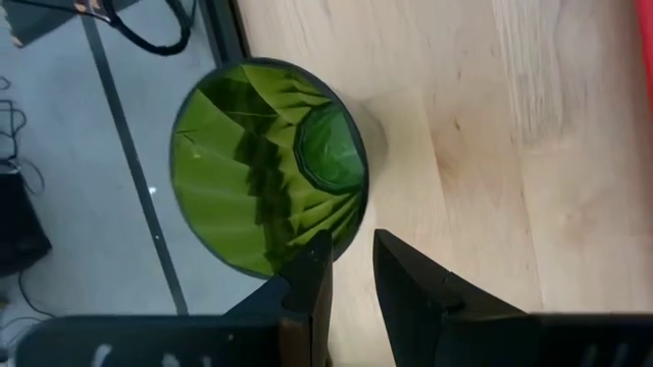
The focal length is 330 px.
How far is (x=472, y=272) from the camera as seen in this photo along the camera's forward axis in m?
0.211

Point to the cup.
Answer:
(267, 165)

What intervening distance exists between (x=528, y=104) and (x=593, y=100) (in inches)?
1.18

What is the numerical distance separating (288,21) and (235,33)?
0.036 metres

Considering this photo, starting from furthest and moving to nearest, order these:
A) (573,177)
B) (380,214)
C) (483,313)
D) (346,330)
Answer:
(346,330)
(380,214)
(573,177)
(483,313)

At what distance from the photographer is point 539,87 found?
177mm

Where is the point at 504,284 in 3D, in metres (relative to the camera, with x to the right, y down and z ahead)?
(0.110, 0.062, 0.206)

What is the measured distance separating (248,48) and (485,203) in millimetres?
186

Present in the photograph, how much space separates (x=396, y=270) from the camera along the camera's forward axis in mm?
85

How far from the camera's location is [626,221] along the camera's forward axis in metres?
0.177

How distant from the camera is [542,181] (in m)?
0.186

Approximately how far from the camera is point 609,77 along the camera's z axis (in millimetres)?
166

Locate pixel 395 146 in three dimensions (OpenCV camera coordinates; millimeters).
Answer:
(42, -26, 210)

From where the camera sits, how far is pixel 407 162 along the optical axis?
0.209 m

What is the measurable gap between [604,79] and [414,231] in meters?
0.130

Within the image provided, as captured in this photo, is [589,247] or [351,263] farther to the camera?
[351,263]

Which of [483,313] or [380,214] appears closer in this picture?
[483,313]

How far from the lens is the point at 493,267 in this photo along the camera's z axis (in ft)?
0.675
